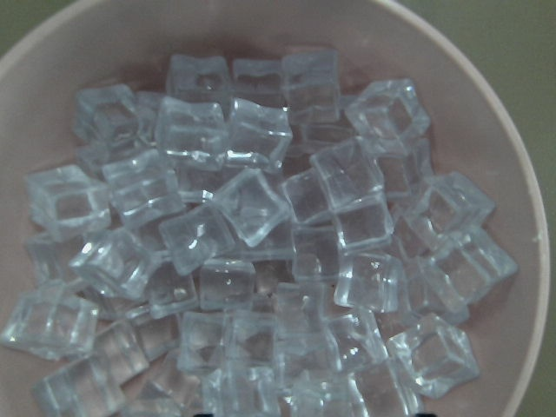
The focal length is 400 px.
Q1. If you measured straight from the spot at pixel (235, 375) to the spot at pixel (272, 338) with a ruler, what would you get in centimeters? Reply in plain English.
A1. The vector from the spot at pixel (235, 375) to the spot at pixel (272, 338) has a length of 2.2 centimetres.

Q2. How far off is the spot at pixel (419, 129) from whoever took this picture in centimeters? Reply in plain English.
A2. Along the camera's viewing axis, the spot at pixel (419, 129) is 16.1 centimetres out.

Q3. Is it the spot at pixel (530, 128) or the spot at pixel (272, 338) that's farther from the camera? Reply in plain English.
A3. Between the spot at pixel (272, 338) and the spot at pixel (530, 128), the one that lies farther from the camera is the spot at pixel (530, 128).

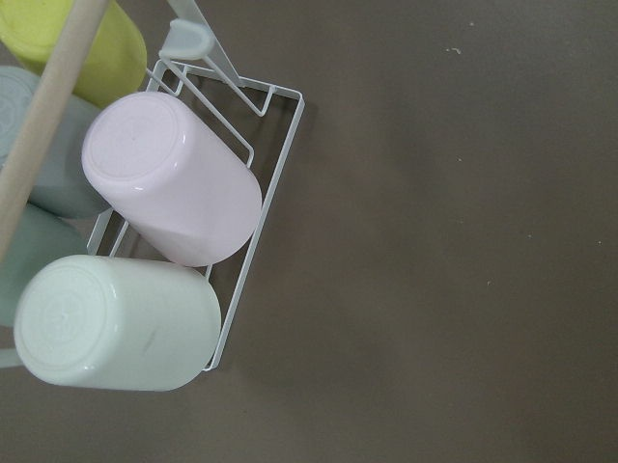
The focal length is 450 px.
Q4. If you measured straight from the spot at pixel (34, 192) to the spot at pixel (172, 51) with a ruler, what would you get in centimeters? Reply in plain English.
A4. The vector from the spot at pixel (34, 192) to the spot at pixel (172, 51) has a length of 11.1 centimetres.

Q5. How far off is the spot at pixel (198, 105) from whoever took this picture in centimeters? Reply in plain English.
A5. Along the camera's viewing axis, the spot at pixel (198, 105) is 38.0 centimetres out.

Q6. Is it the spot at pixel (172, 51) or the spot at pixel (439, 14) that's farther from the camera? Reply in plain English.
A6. Between the spot at pixel (439, 14) and the spot at pixel (172, 51), the one that lies farther from the camera is the spot at pixel (439, 14).

